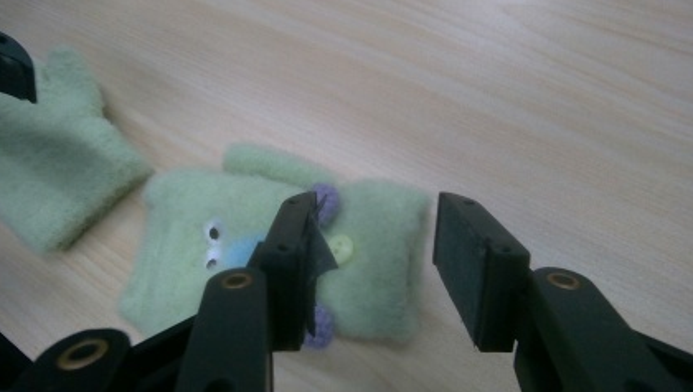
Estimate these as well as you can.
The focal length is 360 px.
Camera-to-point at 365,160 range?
roughly 161 mm

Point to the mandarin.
mandarin not found

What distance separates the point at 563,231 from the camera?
roughly 139 mm

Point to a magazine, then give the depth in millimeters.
not in the image

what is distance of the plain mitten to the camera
roughly 166 mm

